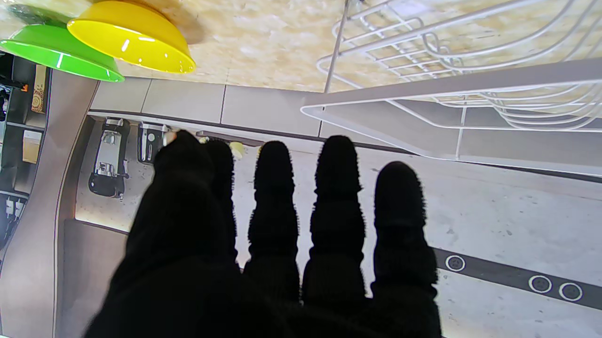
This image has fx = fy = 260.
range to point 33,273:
76.8 centimetres
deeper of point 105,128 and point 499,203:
Point 105,128
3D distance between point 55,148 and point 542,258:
125.5 centimetres
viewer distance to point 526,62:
26.5 centimetres
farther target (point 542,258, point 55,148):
Point 55,148
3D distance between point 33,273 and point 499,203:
122.2 centimetres
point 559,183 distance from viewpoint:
42.8 centimetres
